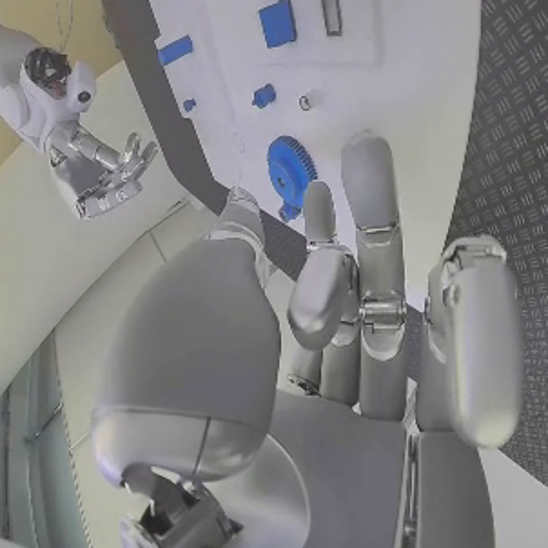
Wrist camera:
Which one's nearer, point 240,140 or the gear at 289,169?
The gear at 289,169
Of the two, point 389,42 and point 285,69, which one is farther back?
Point 285,69
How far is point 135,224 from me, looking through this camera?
Around 65 inches
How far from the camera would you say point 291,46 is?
Around 5 inches
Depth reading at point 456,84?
Around 3 inches
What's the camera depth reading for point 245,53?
Around 7 inches
